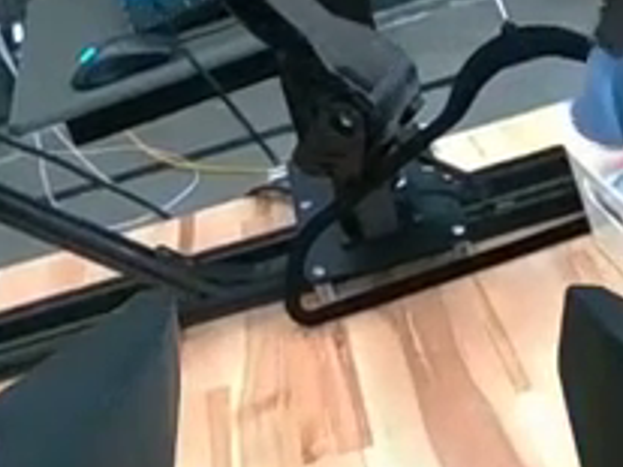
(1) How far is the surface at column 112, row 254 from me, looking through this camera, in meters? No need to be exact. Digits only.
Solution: 0.73
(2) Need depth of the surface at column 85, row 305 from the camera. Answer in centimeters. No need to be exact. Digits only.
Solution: 79
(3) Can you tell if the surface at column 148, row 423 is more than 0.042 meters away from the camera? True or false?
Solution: True
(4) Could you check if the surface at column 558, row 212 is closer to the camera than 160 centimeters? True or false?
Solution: True
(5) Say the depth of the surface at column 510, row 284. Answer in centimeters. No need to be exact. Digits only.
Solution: 69
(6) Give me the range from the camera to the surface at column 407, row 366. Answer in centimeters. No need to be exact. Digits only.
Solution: 65
